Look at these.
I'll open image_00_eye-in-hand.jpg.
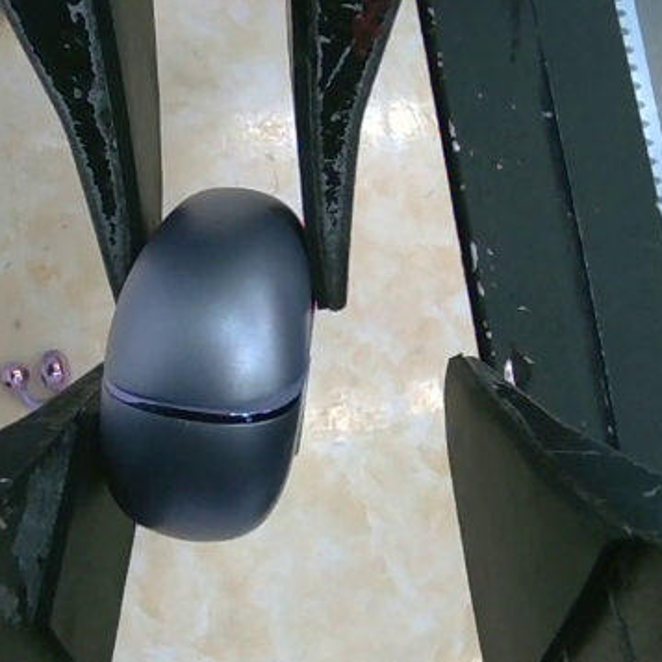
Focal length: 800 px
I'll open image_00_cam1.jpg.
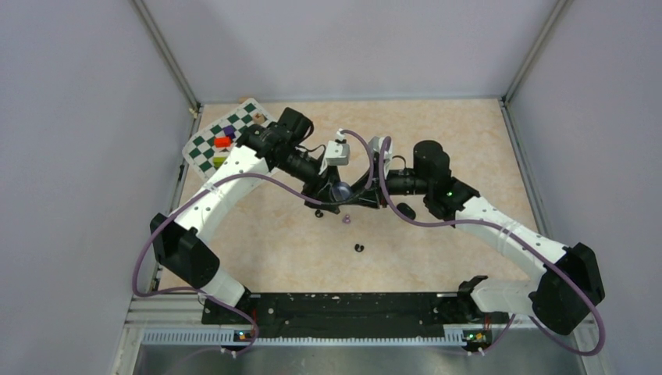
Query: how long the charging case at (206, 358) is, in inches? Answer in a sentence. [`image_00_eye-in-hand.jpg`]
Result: My estimate is 2.0 inches.
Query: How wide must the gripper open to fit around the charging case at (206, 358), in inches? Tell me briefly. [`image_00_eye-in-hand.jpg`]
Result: About 1.0 inches.
